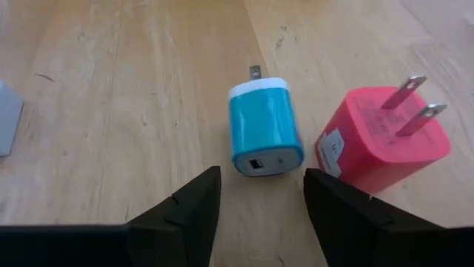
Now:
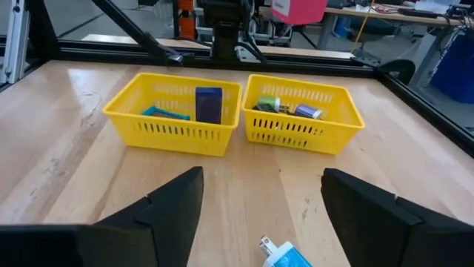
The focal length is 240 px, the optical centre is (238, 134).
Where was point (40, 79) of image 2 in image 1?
out of view
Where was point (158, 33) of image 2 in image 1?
out of view
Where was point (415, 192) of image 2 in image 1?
[433, 13]
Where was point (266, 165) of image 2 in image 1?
out of view
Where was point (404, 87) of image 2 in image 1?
out of view
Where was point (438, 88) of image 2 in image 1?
out of view
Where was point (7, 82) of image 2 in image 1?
out of view
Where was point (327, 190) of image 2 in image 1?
on the gripper
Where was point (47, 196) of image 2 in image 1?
out of view
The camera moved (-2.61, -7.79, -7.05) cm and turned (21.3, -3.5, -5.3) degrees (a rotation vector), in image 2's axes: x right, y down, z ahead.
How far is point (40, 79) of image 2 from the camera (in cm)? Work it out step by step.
In image 1: out of view, so can't triangulate
Depth ≈ 41.4 cm
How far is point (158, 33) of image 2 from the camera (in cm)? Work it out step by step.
In image 1: out of view, so can't triangulate
Depth ≈ 257.0 cm
